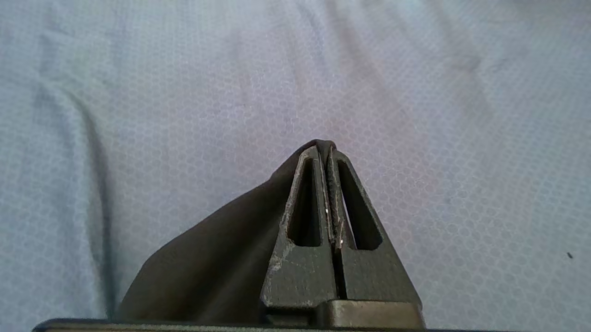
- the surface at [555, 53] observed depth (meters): 0.295
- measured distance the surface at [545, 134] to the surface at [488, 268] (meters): 0.136
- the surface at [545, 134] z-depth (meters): 0.251
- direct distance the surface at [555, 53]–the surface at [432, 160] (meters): 0.192
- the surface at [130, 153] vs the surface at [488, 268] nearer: surface at [488, 268]
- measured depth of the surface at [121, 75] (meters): 0.271
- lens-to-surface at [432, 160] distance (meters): 0.241
